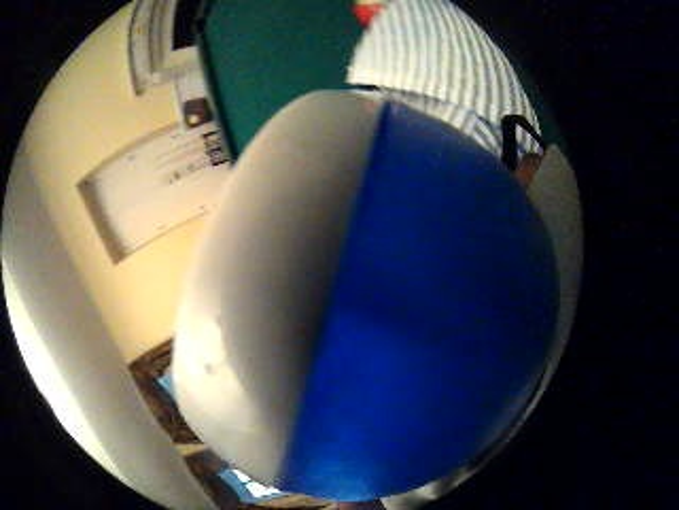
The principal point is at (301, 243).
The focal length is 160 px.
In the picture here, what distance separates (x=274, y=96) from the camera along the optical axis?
11.81 inches
